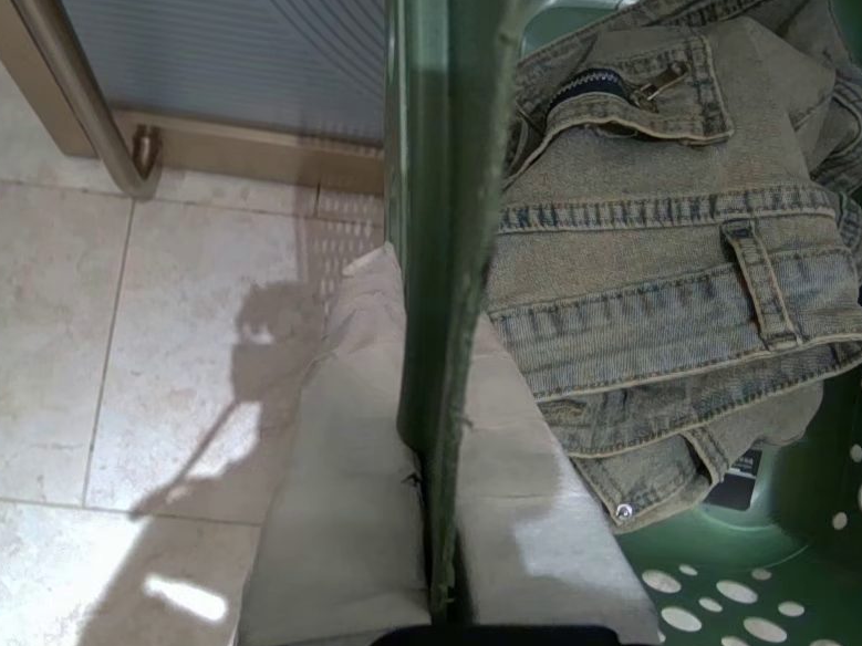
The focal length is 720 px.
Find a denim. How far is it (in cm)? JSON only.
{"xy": [705, 125], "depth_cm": 30.4}
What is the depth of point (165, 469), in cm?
77.1
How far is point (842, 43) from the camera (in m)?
0.346
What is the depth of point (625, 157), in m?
0.310
